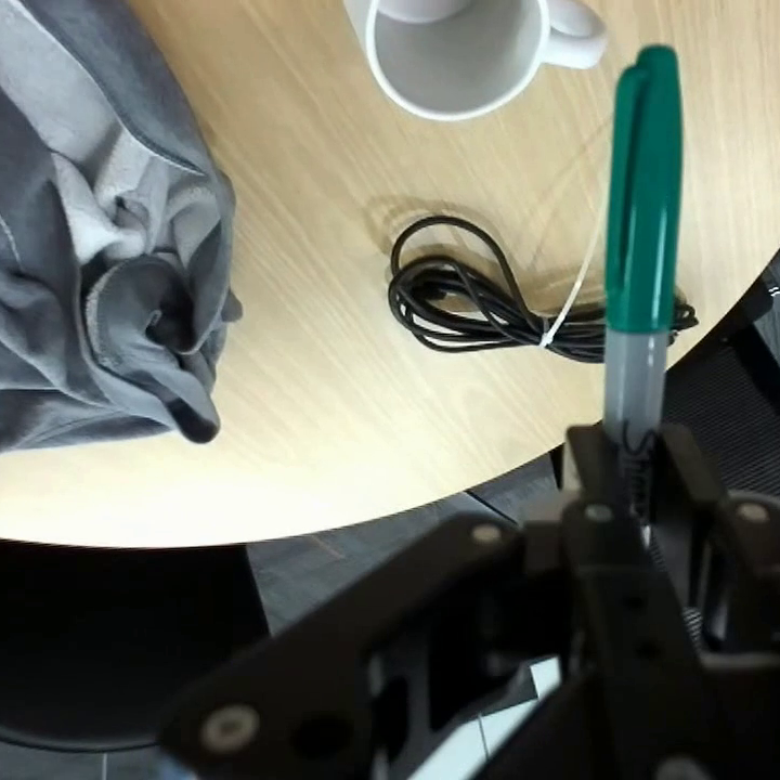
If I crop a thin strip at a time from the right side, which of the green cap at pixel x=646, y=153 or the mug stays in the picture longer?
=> the mug
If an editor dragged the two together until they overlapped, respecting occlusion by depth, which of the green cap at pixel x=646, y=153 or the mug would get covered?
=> the mug
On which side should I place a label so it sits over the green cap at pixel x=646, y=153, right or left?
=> right
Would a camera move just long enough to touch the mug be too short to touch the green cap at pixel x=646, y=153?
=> no
